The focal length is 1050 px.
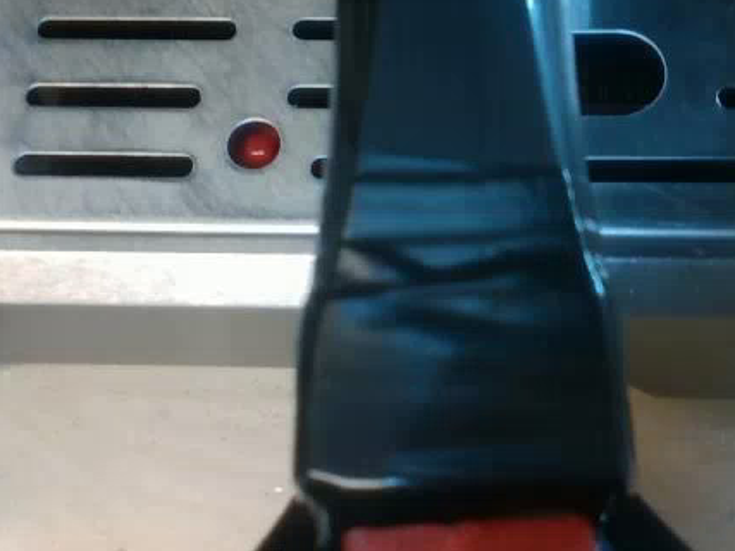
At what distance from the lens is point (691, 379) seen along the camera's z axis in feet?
0.743

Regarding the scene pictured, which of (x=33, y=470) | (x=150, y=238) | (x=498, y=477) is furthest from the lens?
(x=33, y=470)

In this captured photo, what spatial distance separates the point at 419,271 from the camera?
0.093 m

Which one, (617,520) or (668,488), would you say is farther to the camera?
(668,488)

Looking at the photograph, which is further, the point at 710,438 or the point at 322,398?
the point at 710,438

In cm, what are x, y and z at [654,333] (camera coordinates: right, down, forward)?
(5.8, 1.2, 20.9)

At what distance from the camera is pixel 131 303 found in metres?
0.216

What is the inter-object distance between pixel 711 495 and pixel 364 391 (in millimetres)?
176

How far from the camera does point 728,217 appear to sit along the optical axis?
199mm

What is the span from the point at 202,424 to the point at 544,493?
18.5 centimetres

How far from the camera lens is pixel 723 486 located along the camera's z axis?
23.9 cm

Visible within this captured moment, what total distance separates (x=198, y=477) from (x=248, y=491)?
0.013 meters

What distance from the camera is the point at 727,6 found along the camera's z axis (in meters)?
0.214

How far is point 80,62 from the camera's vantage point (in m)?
0.228

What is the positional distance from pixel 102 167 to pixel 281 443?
0.079 metres

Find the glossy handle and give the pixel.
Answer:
(458, 111)

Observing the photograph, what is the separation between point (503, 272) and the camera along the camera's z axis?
0.092m

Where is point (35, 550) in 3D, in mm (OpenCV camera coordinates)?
(-78, 65, 255)
